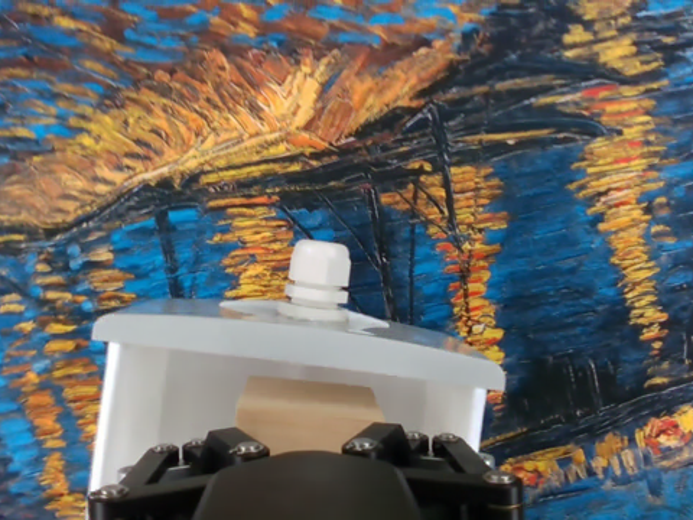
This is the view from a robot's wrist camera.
Question: How far off is pixel (x=459, y=101) from pixel (x=306, y=35)?
A: 4.4 cm B: 7.1 cm C: 11.5 cm
Answer: C

Question: distance camera pixel (x=62, y=418)
A: 88.6 cm B: 45.2 cm
Answer: B

Question: please estimate depth for pixel (x=631, y=130)
A: 46.3 cm B: 94.1 cm
Answer: A

